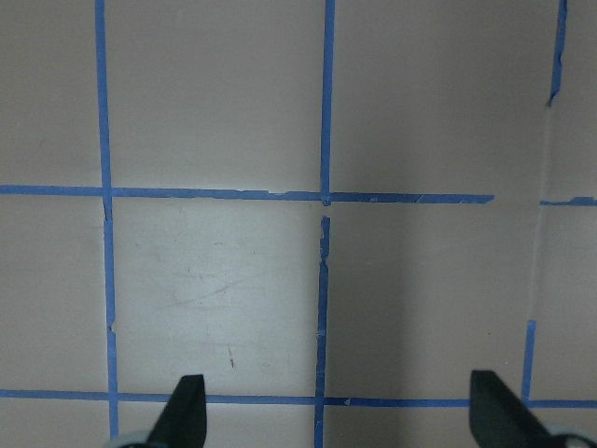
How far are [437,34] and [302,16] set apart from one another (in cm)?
14.2

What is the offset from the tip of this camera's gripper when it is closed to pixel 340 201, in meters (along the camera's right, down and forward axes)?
(0.031, -0.085, 0.316)

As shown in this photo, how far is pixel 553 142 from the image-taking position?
1.540ft

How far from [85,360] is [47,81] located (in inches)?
12.28

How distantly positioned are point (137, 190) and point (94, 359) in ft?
0.67

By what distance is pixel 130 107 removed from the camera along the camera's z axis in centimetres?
46.2

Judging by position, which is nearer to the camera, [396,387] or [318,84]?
[318,84]

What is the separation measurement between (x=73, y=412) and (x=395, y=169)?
0.47 metres

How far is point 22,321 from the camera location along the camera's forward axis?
1.614 feet

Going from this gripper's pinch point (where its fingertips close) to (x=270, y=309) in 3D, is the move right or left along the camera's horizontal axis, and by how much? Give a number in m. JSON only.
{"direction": "left", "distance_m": 0.047}

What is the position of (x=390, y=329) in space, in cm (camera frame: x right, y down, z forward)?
(10.2, 11.9, 49.6)

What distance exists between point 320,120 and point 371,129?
5.6 centimetres

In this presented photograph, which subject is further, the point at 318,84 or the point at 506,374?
the point at 506,374

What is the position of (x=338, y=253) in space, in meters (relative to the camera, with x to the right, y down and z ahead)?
(0.041, 0.031, 0.484)

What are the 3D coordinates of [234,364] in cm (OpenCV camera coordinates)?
(-7.7, 16.0, 50.0)

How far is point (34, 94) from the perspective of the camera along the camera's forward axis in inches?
18.08

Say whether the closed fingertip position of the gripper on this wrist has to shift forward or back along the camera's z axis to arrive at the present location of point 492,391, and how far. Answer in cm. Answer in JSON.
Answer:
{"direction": "back", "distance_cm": 3.2}

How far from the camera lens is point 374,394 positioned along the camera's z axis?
0.51 meters

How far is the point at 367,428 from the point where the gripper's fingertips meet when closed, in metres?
0.40

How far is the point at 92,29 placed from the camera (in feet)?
1.48

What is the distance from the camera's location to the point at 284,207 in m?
0.48

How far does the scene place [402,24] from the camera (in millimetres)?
452

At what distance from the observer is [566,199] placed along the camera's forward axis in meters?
0.48

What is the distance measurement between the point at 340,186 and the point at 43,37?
0.35 metres

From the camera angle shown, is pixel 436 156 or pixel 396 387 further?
pixel 396 387
